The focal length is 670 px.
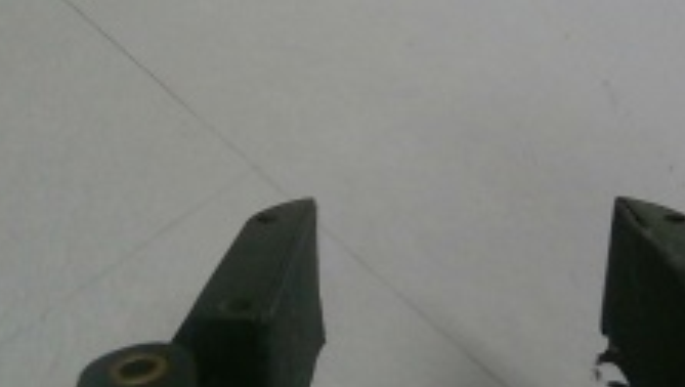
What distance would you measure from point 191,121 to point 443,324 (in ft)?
0.285

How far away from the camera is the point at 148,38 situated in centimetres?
20.3

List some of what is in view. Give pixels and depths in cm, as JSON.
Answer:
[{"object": "bare table", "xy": [66, 78], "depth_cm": 19.4}]

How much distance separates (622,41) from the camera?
0.193 metres

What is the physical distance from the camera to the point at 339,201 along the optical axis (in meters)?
0.163

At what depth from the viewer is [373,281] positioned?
0.490 ft

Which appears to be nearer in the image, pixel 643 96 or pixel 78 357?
pixel 78 357

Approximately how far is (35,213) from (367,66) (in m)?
0.094

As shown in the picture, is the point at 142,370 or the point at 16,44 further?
the point at 16,44

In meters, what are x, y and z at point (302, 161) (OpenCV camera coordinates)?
(-0.010, -0.008, 0.171)

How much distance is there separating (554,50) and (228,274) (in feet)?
0.472

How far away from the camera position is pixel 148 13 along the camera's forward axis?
21.0 centimetres

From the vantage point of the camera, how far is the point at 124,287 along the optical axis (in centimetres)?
15.2

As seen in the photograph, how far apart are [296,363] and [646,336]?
4.6 centimetres

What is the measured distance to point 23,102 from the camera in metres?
0.189

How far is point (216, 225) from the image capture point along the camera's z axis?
0.527ft

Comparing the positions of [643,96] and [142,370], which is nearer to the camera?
[142,370]

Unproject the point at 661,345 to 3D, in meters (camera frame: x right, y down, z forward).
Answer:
(0.041, 0.019, 0.081)
